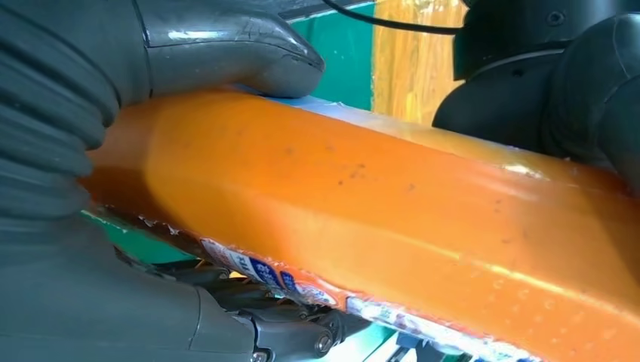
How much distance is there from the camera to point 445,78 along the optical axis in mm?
454
